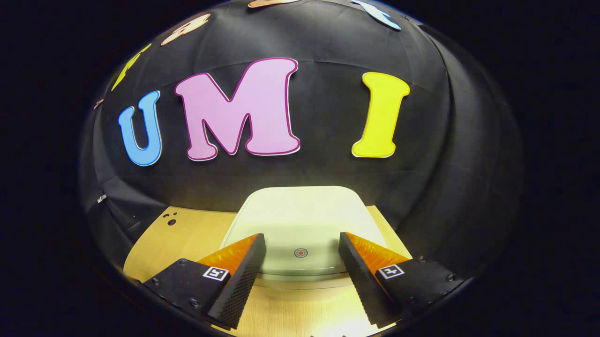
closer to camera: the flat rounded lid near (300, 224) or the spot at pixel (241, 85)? flat rounded lid near (300, 224)
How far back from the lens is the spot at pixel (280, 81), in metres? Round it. 0.30
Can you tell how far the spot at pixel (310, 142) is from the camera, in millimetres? 401
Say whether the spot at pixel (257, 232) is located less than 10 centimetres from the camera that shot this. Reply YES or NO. NO.
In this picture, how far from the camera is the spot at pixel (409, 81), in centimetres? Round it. 28
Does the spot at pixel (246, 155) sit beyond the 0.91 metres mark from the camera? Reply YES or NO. NO.
